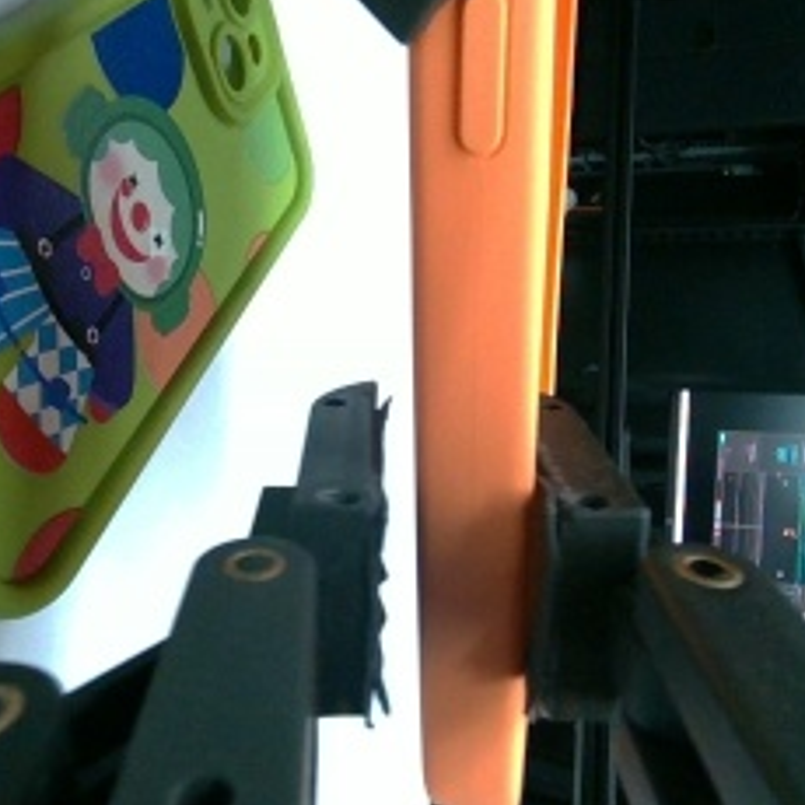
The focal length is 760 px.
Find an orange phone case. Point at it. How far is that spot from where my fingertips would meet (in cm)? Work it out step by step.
Where the fingertips would meet: pixel (420, 433), depth ~ 11.2 cm
Orange phone case: pixel (491, 50), depth ~ 6.5 cm
Ahead = object depth - fingertip depth = 6.5 - 11.2 = -4.7 cm
Right of the fingertips ~ 0.2 cm
Down from the fingertips ~ -3.6 cm
Total distance = sqrt(ahead**2 + right**2 + down**2) = sqrt((-4.7)**2 + 0.2**2 + (-3.6)**2) = 5.9 cm
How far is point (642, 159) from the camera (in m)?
1.590
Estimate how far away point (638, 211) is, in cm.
158.4
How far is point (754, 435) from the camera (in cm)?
136.4
